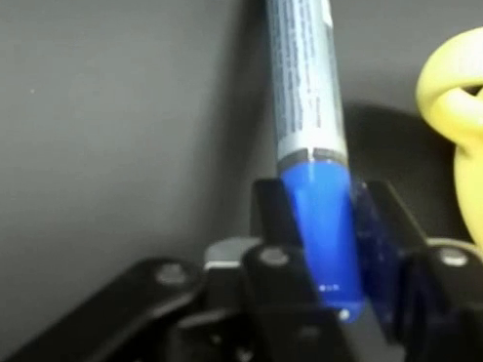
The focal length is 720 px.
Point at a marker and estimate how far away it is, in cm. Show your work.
Position in the image: (312, 151)
Endpoints: (274, 125), (342, 117)
Span in the image = sqrt((342 - 274)^2 + (125 - 117)^2) = 68 px
True span: about 1.8 cm
Distance = focal length * true span / span in the image = 720 * 1.8 / 68 = 19.1 cm
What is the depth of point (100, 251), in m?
0.209
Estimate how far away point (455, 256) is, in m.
0.129
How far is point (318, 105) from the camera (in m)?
0.187
